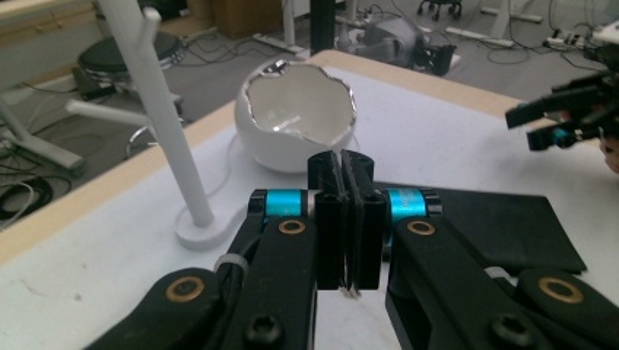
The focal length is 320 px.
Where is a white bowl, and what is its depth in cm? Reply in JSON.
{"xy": [295, 110], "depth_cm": 38.9}
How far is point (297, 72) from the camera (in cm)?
37.1
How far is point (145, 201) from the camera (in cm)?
35.8
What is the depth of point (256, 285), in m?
0.057
